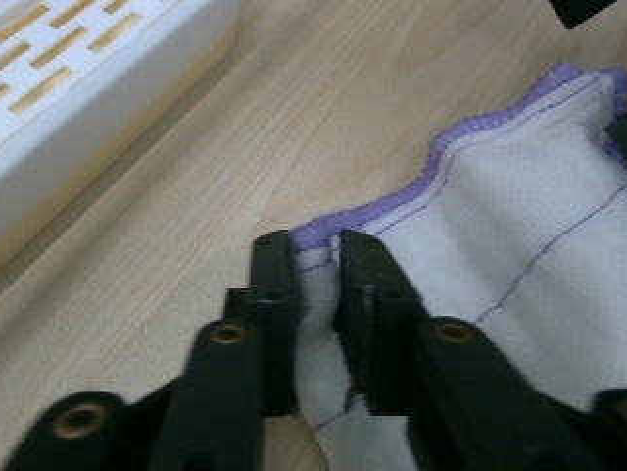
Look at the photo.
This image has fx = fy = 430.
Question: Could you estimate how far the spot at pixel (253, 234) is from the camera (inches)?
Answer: The spot at pixel (253, 234) sits about 4.8 inches away.

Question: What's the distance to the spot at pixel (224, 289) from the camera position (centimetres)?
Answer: Roughly 11.5 centimetres from the viewpoint.

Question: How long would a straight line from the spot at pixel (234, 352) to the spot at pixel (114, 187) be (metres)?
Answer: I'd say 0.085 metres.

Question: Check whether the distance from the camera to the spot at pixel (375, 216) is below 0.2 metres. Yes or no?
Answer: yes

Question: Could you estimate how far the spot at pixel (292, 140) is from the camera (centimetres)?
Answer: It's about 13.9 centimetres away.

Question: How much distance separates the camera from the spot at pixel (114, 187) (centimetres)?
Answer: 12.4 centimetres from the camera.

